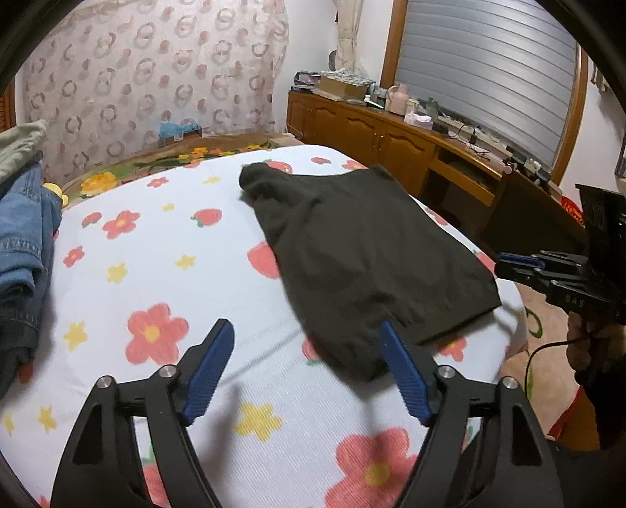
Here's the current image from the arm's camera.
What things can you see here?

There is a dark garment, a pile of clothes with denim, a flowered cover, a wooden desk, a window blind, a patterned curtain and gripper jaws.

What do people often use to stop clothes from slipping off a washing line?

Clothes pegs

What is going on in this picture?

A gripper with blue pads is held in front of a dark piece of clothing lying on a flowered white cover in a bedroom.

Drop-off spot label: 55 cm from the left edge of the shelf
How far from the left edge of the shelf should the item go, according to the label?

55 cm

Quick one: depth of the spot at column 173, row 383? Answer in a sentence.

I'd estimate 7 centimetres.

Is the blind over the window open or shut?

The blind is shut.

